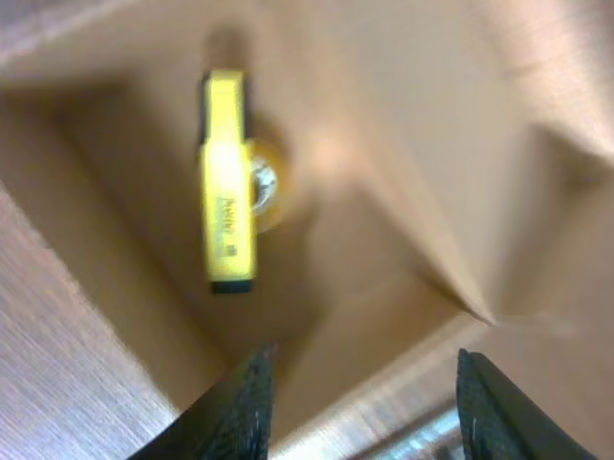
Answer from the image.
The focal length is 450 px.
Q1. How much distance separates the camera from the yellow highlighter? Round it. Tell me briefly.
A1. It's about 10 inches away.

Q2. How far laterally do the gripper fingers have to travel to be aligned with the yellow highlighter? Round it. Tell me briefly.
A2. About 3 inches left, I think.

